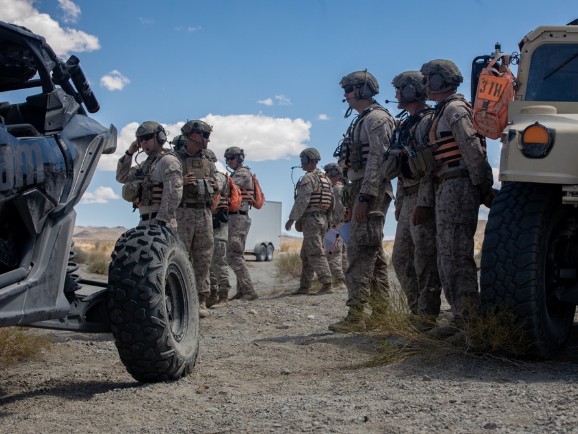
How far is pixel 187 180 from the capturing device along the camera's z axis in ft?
26.5

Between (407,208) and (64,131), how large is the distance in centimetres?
332

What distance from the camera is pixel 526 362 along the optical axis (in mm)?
4126

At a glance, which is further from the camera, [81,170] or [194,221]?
[194,221]

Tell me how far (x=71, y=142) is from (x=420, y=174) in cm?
278

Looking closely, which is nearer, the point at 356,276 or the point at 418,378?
the point at 418,378

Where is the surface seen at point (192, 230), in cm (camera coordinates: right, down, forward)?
(-113, 16, 813)

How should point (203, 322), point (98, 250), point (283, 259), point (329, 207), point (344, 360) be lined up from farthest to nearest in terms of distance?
point (98, 250) > point (283, 259) > point (329, 207) > point (203, 322) > point (344, 360)

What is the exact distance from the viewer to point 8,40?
385cm

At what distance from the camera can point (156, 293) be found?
394 centimetres

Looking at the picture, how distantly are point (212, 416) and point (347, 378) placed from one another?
109 centimetres

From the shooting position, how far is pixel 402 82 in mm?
6371

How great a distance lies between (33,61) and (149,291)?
5.16 ft

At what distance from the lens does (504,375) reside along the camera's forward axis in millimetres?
3858

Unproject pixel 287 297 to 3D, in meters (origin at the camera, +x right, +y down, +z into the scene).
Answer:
(-0.03, 1.24, 10.81)

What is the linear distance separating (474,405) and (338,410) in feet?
1.99

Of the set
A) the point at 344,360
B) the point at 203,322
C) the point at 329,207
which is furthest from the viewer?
the point at 329,207

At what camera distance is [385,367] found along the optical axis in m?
4.26

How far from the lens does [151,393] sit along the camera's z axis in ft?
12.5

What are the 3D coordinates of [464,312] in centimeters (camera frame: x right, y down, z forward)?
(121, 66, 479)

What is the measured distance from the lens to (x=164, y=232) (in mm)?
4412

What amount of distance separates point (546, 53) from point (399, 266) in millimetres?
2201
